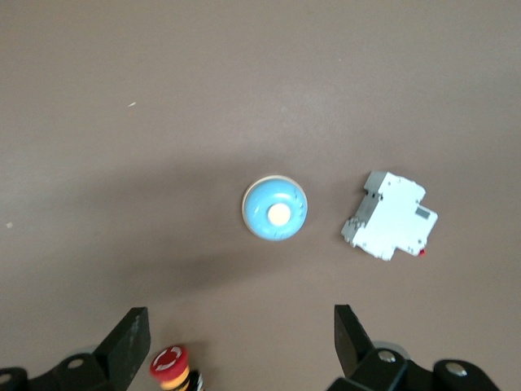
Would a 200 mm slot accommodate the white breaker widthwise?
=> Yes
How far does the white breaker lie from the point of view of this shot? Answer in mm. Tell me briefly.
=> I'd estimate 295 mm.
